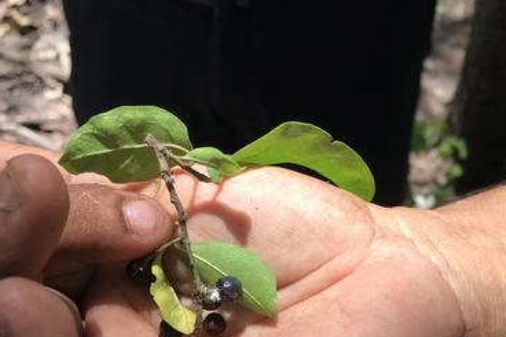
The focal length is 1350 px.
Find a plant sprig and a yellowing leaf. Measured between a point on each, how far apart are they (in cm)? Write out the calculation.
Plant sprig: at (169, 150), depth ≈ 46.1 cm
Yellowing leaf: at (169, 299), depth ≈ 44.6 cm
Difference across the image ≈ 5.0 cm
Depth difference = 46.1 − 44.6 = 1.5 cm
Distance = √(difference across the image² + depth difference²) = √(5.0² + 1.5²) = 5.2 cm
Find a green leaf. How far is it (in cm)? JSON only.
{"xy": [311, 156], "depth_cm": 46.5}
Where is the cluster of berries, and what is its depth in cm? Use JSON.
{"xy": [206, 299], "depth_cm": 44.5}
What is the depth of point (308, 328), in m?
0.438
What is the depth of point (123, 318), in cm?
44.3
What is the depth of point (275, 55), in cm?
61.3
